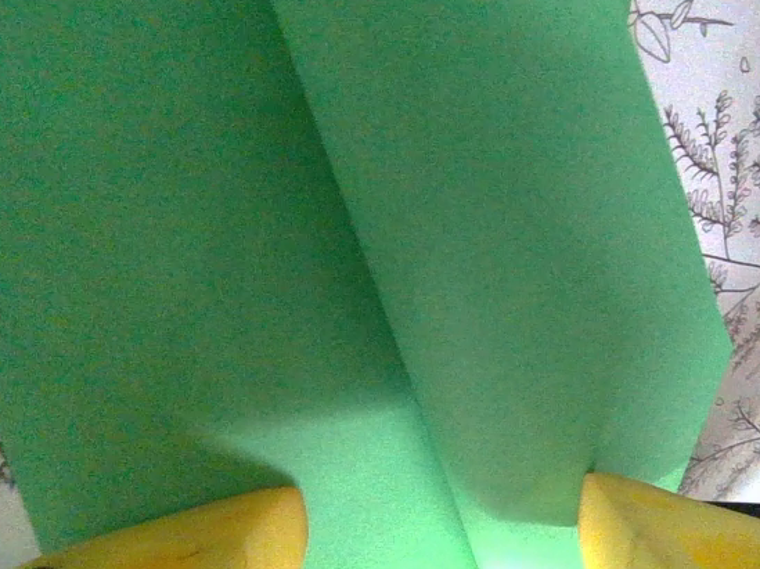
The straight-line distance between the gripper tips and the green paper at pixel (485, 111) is 65 mm.
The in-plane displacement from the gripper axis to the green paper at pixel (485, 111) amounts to 6 mm right and 64 mm up.
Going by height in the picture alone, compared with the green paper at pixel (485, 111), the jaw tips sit lower.
